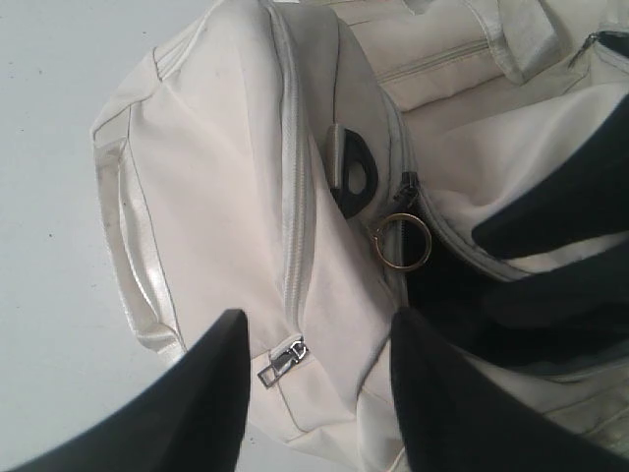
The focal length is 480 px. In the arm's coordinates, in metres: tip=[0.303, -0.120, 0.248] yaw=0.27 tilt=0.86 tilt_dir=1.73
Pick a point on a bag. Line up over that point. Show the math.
Bag: at (296, 156)
Where the gripper would land: (276, 418)
Gap right in the picture ≈ -0.003 m
Gap up in the picture ≈ 0.089 m
Picture right, in the arm's axes = (cos(yaw), sin(yaw)) = (cos(0.27), sin(0.27)) = (0.964, 0.267)
Picture up, in the arm's axes = (-sin(yaw), cos(yaw)) = (-0.267, 0.964)
Move = gap right × picture right + gap up × picture up = -0.003 × (0.964, 0.267) + 0.089 × (-0.267, 0.964) = (-0.027, 0.085) m
Goal = tip + move = (0.303, -0.120) + (-0.027, 0.085) = (0.276, -0.035) m
Distance to move = √((-0.027)² + 0.085²) = 0.089 m
Lined up before the move (within 0.02 m)? 0.089 ≥ 0.02, so no
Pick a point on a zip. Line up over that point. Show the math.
Zip: at (473, 48)
Where the gripper would land: (276, 418)
Gap right in the picture ≈ 0.165 m
Gap up in the picture ≈ 0.310 m
Picture right, in the arm's axes = (cos(yaw), sin(yaw)) = (cos(0.27), sin(0.27)) = (0.964, 0.267)
Picture up, in the arm's axes = (-sin(yaw), cos(yaw)) = (-0.267, 0.964)
Move = gap right × picture right + gap up × picture up = 0.165 × (0.964, 0.267) + 0.310 × (-0.267, 0.964) = (0.076, 0.343) m
Goal = tip + move = (0.303, -0.120) + (0.076, 0.343) = (0.379, 0.223) m
Distance to move = √(0.076² + 0.343²) = 0.351 m
Lined up before the move (within 0.02 m)? 0.351 ≥ 0.02, so no
